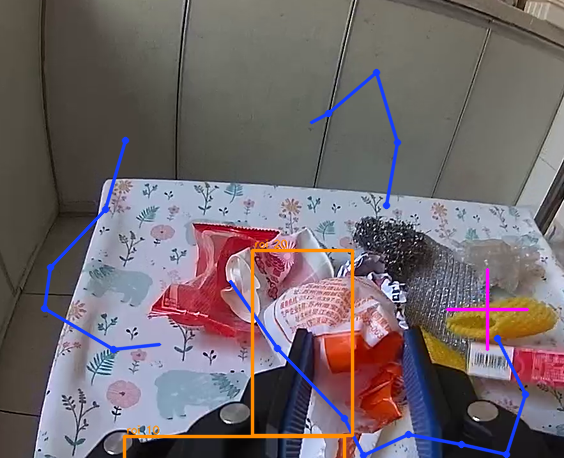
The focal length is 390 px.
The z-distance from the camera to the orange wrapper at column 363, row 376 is 11.4 cm.
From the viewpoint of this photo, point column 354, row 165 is 111.9 cm away.
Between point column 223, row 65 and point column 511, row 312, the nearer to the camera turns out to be point column 511, row 312.
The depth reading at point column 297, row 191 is 42.2 cm.
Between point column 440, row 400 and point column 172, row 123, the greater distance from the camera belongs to point column 172, row 123.
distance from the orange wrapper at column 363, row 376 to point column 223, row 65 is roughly 91.7 cm
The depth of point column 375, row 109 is 101.6 cm.
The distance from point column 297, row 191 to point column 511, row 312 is 25.0 cm.
